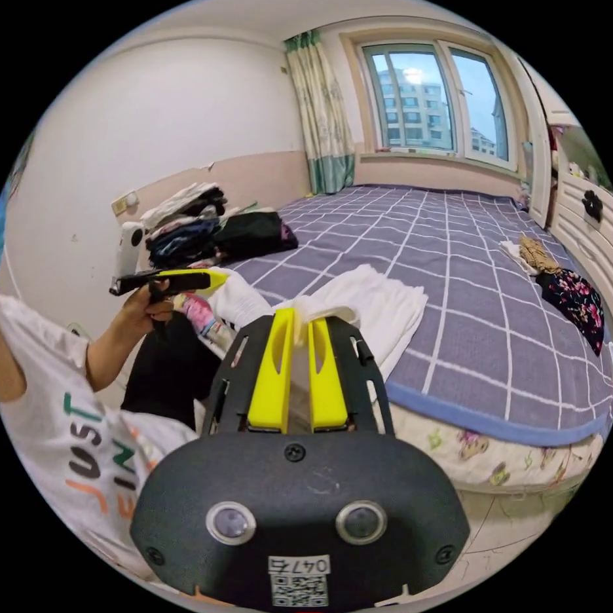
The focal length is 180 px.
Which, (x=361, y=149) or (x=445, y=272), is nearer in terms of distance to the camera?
(x=445, y=272)

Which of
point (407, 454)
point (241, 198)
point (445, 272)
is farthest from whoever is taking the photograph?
point (241, 198)

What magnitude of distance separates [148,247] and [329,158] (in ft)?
6.434

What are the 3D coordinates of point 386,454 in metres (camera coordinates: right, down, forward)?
(0.024, 0.044, 0.041)

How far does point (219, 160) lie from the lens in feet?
3.902

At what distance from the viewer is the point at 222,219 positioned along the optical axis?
106.1 centimetres

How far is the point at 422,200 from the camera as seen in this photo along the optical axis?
1249 mm

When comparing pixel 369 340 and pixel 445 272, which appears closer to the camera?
pixel 369 340

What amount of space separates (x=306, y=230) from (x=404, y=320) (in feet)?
2.583

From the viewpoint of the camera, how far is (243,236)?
76.7cm

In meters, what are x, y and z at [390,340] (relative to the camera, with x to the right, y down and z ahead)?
(0.188, 0.076, 0.379)

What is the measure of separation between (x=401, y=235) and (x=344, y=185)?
1626 mm

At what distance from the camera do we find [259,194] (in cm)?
159.7

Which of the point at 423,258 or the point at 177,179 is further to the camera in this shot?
the point at 177,179

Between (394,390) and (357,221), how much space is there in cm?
97.4

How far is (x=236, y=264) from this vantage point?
0.816 metres

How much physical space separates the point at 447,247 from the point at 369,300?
53.7 centimetres

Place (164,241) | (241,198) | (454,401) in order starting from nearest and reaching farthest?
(454,401), (164,241), (241,198)

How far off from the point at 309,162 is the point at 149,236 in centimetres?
199.6

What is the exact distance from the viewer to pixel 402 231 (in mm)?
825

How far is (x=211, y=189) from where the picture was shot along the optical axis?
2.461ft

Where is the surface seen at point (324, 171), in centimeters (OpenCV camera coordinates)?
(20.4, -154.6, 178.7)

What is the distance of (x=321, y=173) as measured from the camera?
6.026 ft
